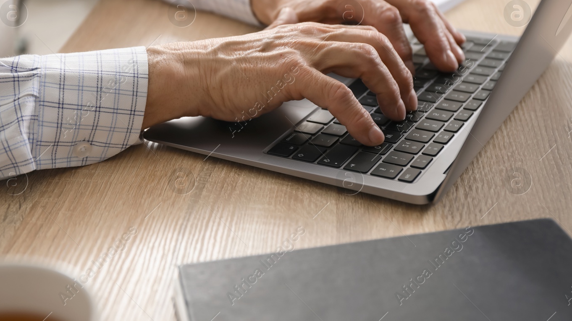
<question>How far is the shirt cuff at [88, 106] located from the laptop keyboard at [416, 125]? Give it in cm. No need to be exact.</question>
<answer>Approx. 24cm</answer>
